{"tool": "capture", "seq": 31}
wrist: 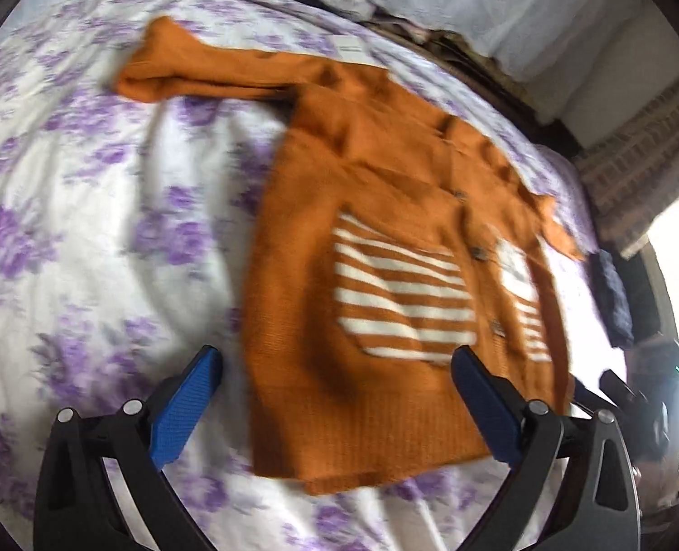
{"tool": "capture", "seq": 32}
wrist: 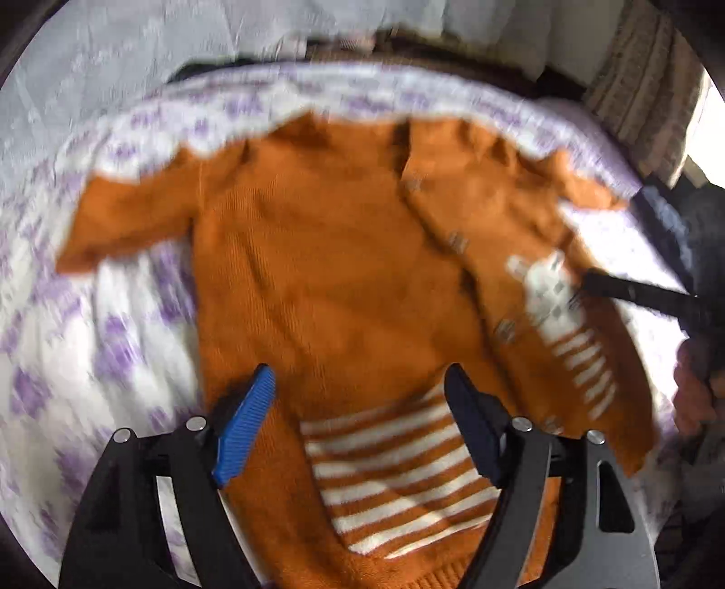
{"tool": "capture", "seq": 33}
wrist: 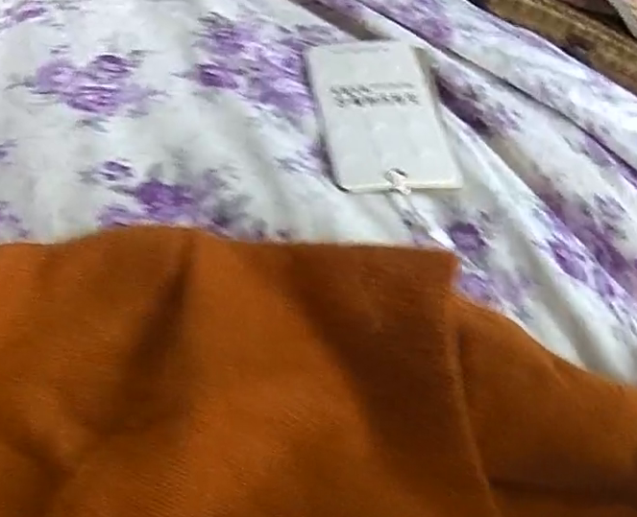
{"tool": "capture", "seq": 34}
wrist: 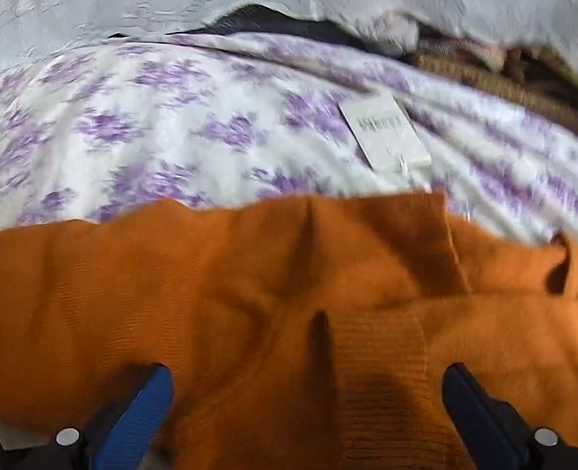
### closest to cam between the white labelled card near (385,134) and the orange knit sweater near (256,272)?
the orange knit sweater

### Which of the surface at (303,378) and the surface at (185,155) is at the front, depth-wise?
the surface at (303,378)

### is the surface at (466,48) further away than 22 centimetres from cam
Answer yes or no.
yes

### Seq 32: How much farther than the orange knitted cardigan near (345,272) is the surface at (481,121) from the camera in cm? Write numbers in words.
sixteen centimetres

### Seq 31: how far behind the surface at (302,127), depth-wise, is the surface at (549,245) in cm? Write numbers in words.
seventeen centimetres

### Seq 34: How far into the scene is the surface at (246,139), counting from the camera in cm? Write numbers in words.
twenty-four centimetres

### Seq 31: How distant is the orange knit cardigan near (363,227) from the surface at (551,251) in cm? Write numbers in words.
thirty-five centimetres

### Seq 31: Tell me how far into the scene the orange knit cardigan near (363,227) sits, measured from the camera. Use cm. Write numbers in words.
fifteen centimetres

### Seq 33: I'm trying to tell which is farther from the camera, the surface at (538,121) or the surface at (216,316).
the surface at (538,121)

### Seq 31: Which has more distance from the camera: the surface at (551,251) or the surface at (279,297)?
the surface at (551,251)

